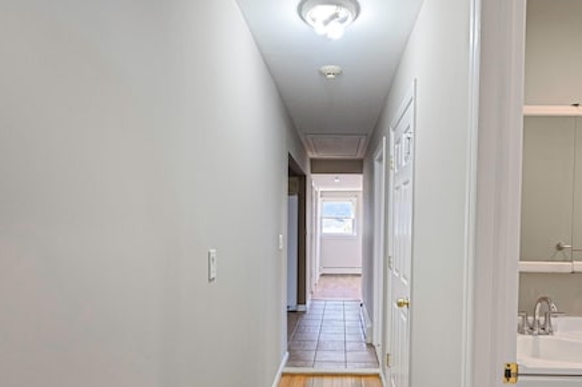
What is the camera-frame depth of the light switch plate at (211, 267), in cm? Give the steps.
Edge pixels: (211, 248), (212, 281)
Actual size parallel to the image plane: about 12.8 cm
Size in the image = sqrt((212 - 211)^2 + (281 - 248)^2) = 33 px
Focal length: about 400 px
Distance = focal length * actual size / size in the image = 400 * 12.8 / 33 = 155.2 cm
